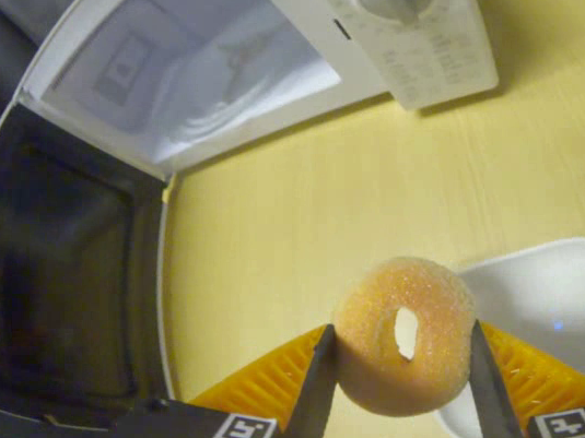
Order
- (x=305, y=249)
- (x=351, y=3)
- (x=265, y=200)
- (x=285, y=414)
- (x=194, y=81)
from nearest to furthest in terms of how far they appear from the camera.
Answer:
(x=285, y=414) < (x=351, y=3) < (x=305, y=249) < (x=265, y=200) < (x=194, y=81)

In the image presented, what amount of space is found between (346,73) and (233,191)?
184 millimetres

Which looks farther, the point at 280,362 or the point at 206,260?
the point at 206,260

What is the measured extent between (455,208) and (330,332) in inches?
5.72

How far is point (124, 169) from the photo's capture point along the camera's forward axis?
395 mm

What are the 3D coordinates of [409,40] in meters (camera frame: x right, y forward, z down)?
(0.067, 0.183, -0.127)

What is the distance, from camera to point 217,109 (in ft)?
1.20

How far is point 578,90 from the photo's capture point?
177mm

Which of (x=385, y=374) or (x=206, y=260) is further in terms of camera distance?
(x=206, y=260)

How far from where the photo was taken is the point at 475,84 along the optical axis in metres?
0.21

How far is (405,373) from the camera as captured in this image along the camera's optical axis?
0.11 metres

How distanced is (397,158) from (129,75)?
388 millimetres

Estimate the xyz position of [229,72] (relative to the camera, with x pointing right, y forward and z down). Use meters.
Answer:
(-0.088, 0.385, -0.194)

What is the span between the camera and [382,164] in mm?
270

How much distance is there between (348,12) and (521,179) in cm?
16.9

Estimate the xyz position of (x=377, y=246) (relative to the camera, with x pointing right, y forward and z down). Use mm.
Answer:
(62, 250, 23)

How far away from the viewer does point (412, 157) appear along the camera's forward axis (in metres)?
0.25

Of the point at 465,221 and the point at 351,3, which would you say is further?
the point at 465,221

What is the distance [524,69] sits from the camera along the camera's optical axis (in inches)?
8.31

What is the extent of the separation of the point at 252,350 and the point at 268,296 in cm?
6.0

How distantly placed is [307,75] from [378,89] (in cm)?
7.1

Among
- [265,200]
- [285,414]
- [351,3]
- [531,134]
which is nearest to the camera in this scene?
[285,414]

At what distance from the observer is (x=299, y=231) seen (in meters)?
0.30
